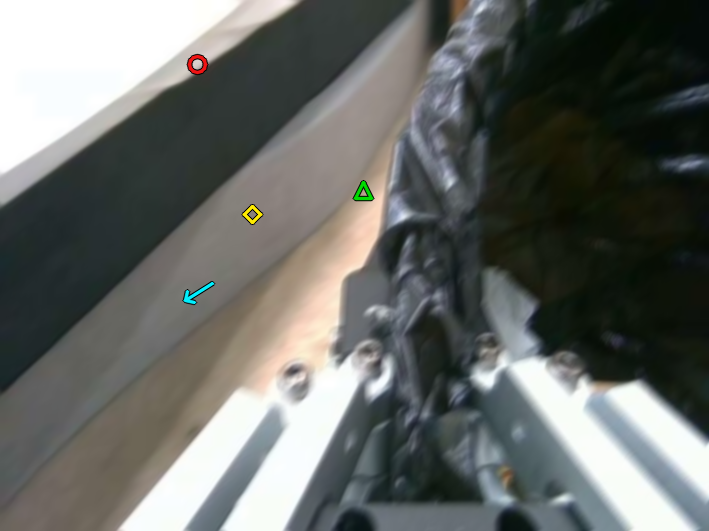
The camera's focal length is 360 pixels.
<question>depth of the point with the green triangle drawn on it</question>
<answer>77.0 centimeters.</answer>
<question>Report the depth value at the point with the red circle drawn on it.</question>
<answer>39.0 centimeters.</answer>
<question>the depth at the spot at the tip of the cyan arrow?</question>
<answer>53.6 centimeters.</answer>
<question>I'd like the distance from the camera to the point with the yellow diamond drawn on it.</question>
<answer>56.8 centimeters.</answer>
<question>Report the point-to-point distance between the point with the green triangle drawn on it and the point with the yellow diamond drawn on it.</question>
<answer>27.5 centimeters.</answer>
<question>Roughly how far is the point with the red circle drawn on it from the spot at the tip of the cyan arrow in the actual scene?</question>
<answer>25.9 centimeters.</answer>
